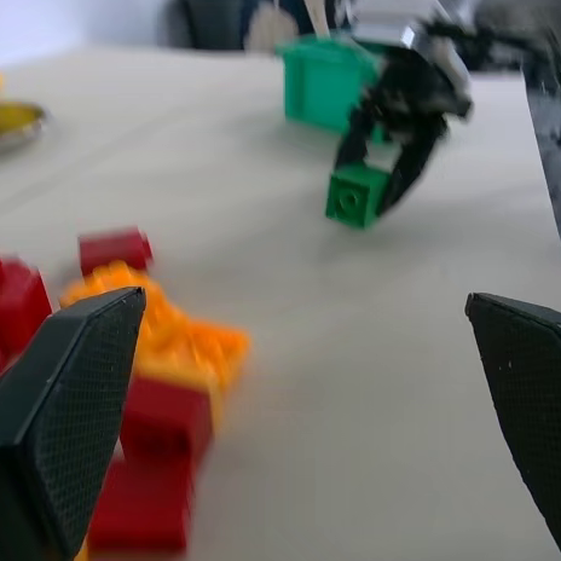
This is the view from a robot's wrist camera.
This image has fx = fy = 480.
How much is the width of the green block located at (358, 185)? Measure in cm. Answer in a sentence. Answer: The width across the green block located at (358, 185) works out to 3.6 cm.
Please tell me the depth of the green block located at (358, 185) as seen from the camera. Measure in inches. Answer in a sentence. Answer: The distance between the lens and the green block located at (358, 185) is 12.7 in.
